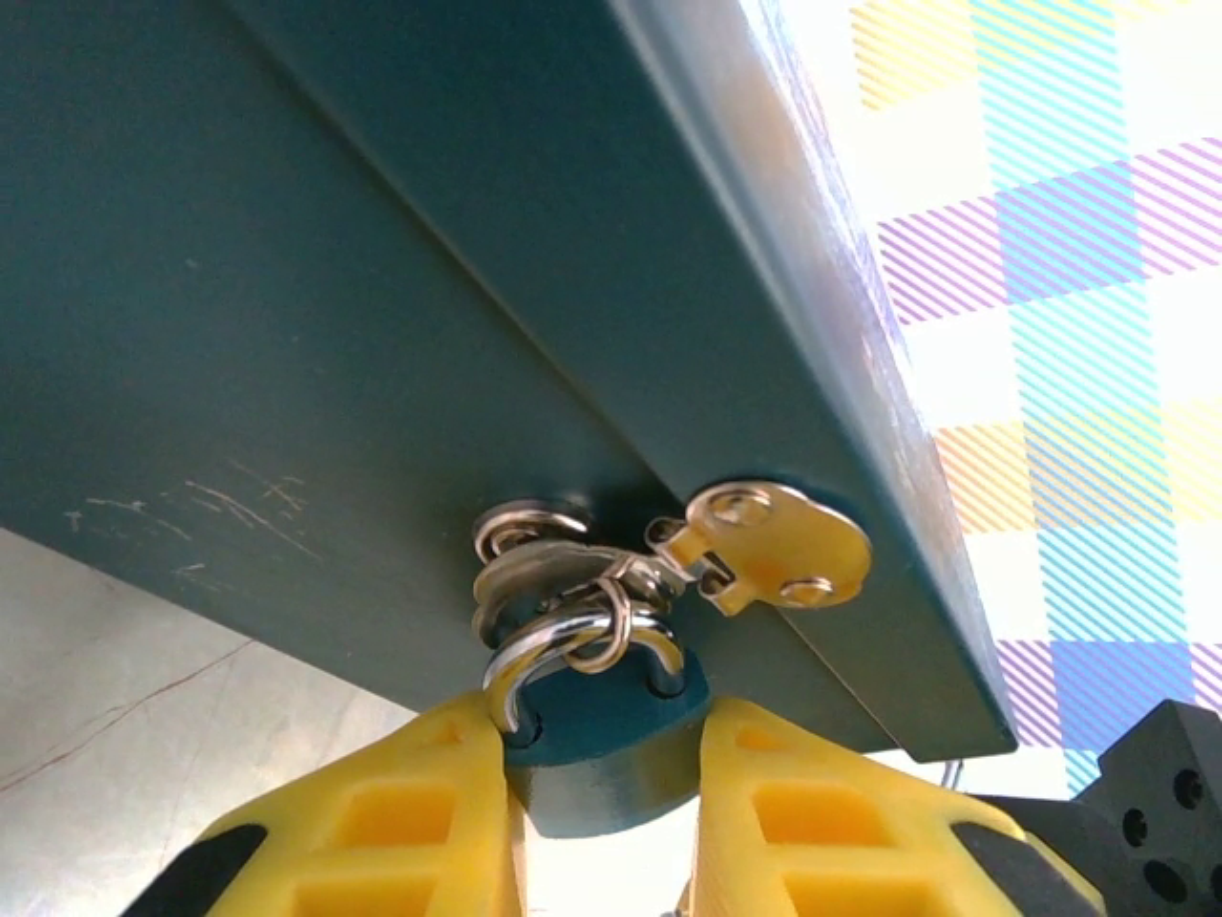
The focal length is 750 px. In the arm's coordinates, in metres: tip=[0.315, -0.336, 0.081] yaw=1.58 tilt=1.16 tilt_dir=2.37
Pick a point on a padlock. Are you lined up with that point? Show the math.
Padlock: pixel (596, 713)
Where the gripper would land if lowered vertically: (292, 725)
Gap right in the picture ≈ -0.012 m, ignoring height (the point only appears right of the landing spot because of the viewpoint)
Gap up in the picture ≈ 0.005 m
Picture right, in the arm's axes = (cos(yaw), sin(yaw)) = (cos(1.58), sin(1.58)) = (-0.009, 1.000)
Picture up, in the arm's axes = (-sin(yaw), cos(yaw)) = (-1.000, -0.009)
Move = gap right × picture right + gap up × picture up = -0.012 × (-0.009, 1.000) + 0.005 × (-1.000, -0.009) = (-0.005, -0.012) m
New position = tip + move = (0.315, -0.336) + (-0.005, -0.012) = (0.310, -0.348) m
Distance to move = √((-0.005)² + (-0.012)²) = 0.013 m
Lined up (within 0.02 m)? 0.013 < 0.02, so yes
